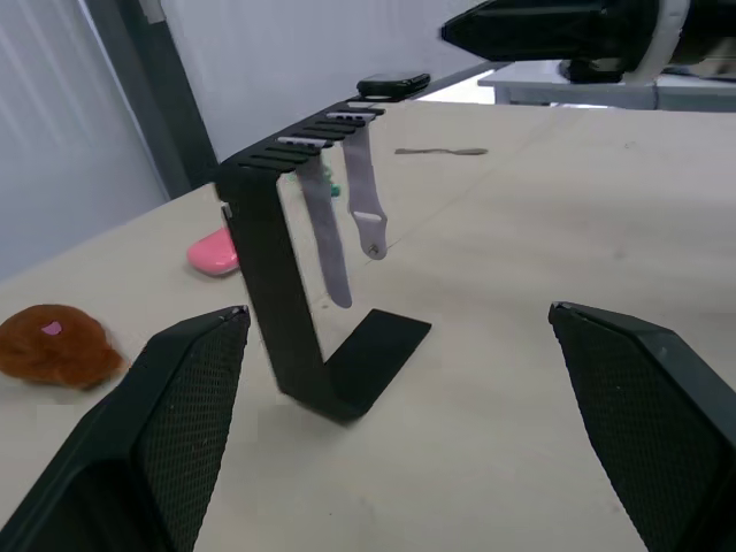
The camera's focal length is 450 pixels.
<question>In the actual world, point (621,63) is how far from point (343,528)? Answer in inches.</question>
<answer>11.4 in</answer>
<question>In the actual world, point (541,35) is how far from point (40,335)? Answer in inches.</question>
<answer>16.3 in</answer>
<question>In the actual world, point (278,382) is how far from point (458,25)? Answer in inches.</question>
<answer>9.4 in</answer>
